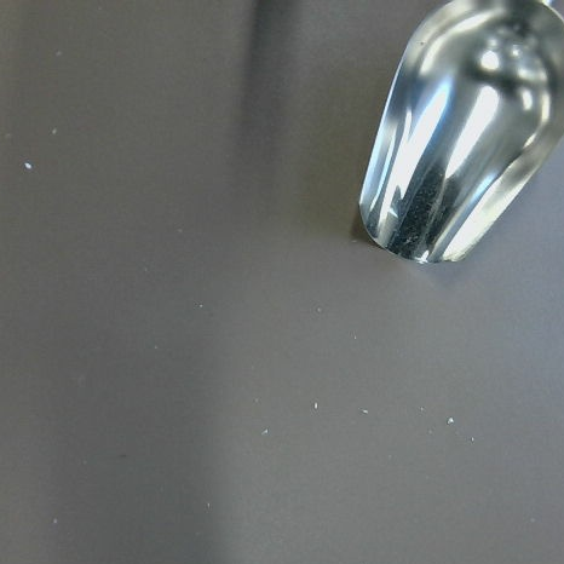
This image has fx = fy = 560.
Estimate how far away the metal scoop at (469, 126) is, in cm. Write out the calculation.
Physical size ≈ 9.3 cm
Opposite edges: (389, 94), (546, 157)
Apparent size = √((546 − 389)² + (157 − 94)²) = 169 px
Distance from the camera = focal length × physical size ÷ apparent size = 560 × 9.3 ÷ 169 = 30.8 cm
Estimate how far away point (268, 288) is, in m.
0.321
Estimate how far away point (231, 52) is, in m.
0.317
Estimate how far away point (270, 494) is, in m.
0.323
